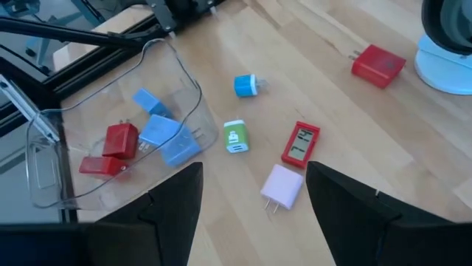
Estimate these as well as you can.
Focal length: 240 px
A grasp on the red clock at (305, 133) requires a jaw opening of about 3.4 centimeters.
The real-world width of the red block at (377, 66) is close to 5.8 centimeters.
